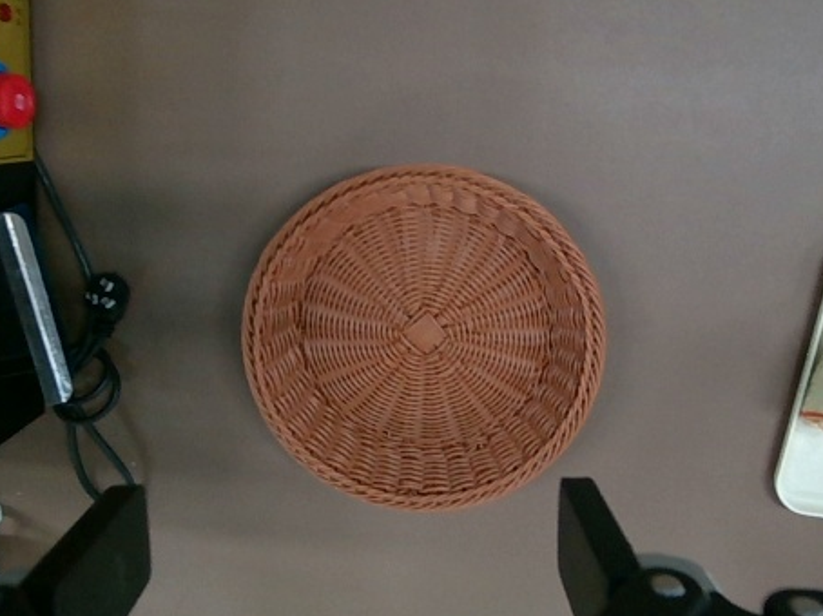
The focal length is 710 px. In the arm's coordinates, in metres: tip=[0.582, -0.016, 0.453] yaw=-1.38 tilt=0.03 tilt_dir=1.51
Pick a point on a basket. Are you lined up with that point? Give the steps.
Basket: at (425, 336)
Where the gripper would land: (444, 235)
Offset right in the picture ≈ -0.018 m
Offset up in the picture ≈ -0.088 m
Picture right, in the arm's axes = (cos(yaw), sin(yaw)) = (cos(-1.38), sin(-1.38)) = (0.190, -0.982)
Picture up, in the arm's axes = (-sin(yaw), cos(yaw)) = (0.982, 0.190)
Move = offset right · picture right + offset up · picture up = -0.018 · (0.190, -0.982) + (-0.088) · (0.982, 0.190) = (-0.090, 0.001) m
New position = tip + move = (0.582, -0.016) + (-0.090, 0.001) = (0.492, -0.015) m
Distance to move = √((-0.090)² + 0.001²) = 0.090 m
Lined up (within 0.02 m)? 0.090 ≥ 0.02, so no
